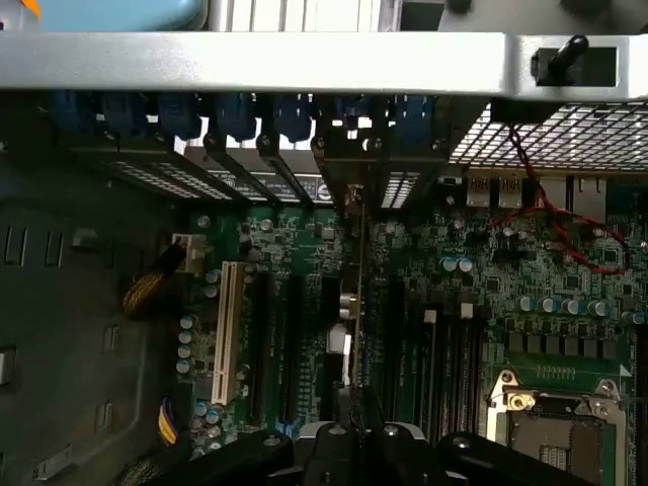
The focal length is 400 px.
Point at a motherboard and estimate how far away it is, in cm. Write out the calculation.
Position in the image: (493, 338)
Edges: (185, 305), (640, 337)
Span in the image = √((640 - 185)² + (337 - 305)²) = 456 px
Actual span ≈ 27.6 cm
Distance from the camera = focal length × actual span / span in the image = 400 × 27.6 / 456 = 24.2 cm
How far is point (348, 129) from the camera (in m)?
0.138
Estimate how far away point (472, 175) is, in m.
0.222
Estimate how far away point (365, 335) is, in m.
0.246
